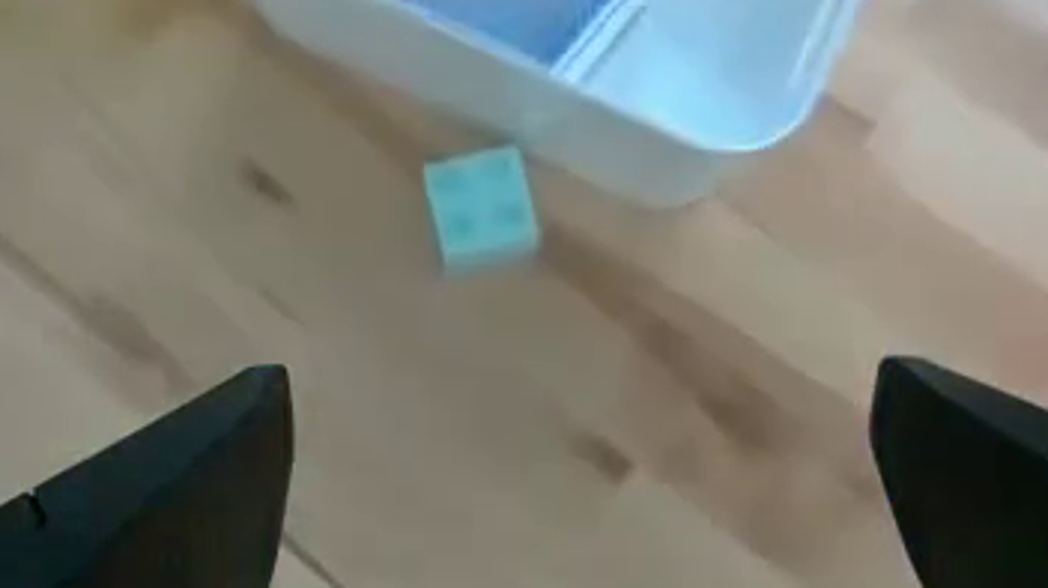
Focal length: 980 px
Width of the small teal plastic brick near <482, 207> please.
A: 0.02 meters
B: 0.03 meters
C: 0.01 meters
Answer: B
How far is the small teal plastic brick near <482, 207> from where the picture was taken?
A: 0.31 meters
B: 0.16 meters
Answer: A
